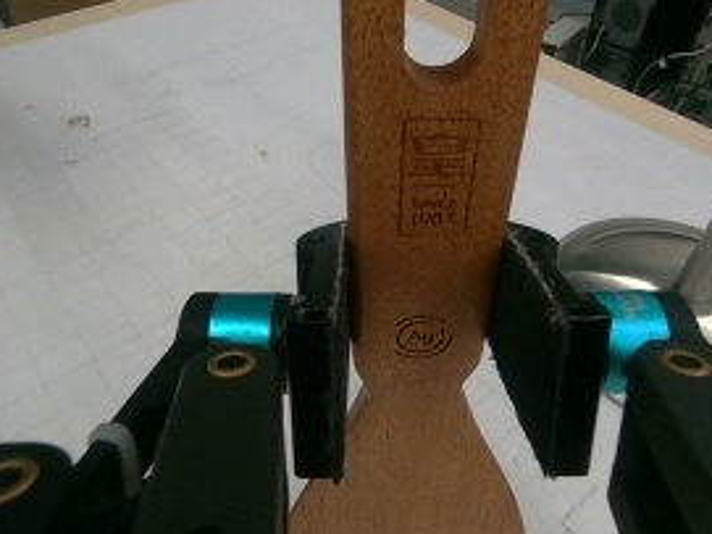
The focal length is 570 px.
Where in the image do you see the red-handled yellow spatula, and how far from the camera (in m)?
I can't spot any red-handled yellow spatula.

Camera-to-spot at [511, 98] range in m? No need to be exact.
About 0.08 m

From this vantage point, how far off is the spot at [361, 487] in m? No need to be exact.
About 0.11 m

